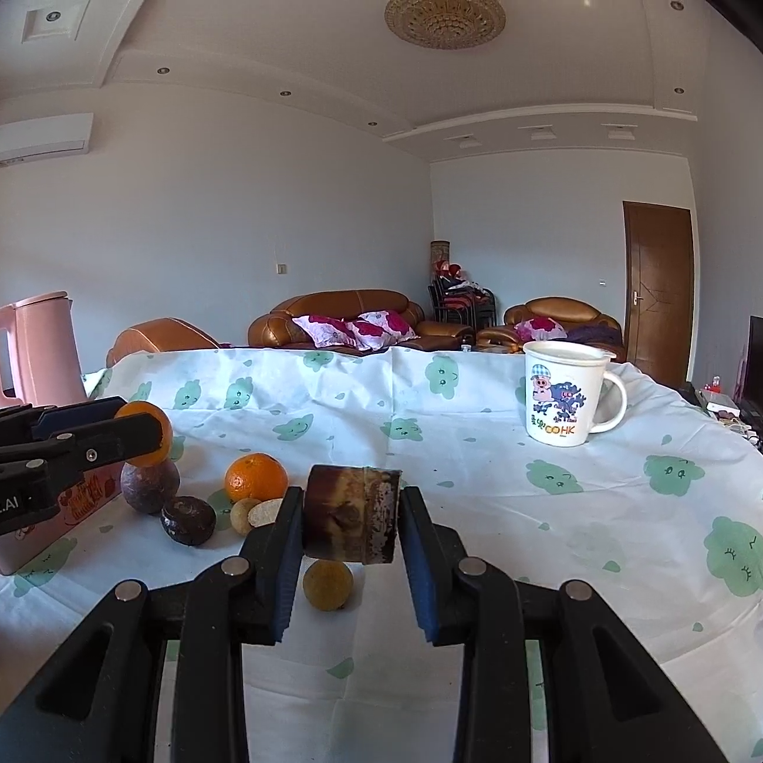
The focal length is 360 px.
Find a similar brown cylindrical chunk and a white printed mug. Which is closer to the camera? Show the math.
Similar brown cylindrical chunk: at (350, 504), depth ≈ 10.8 cm
White printed mug: at (565, 374), depth ≈ 29.9 cm
Depths: 10.8 < 29.9
Closer to the camera: similar brown cylindrical chunk
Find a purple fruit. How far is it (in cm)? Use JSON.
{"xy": [147, 488], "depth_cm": 22.8}
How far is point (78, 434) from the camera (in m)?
0.11
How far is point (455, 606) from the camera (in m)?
0.07
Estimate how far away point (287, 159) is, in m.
2.76
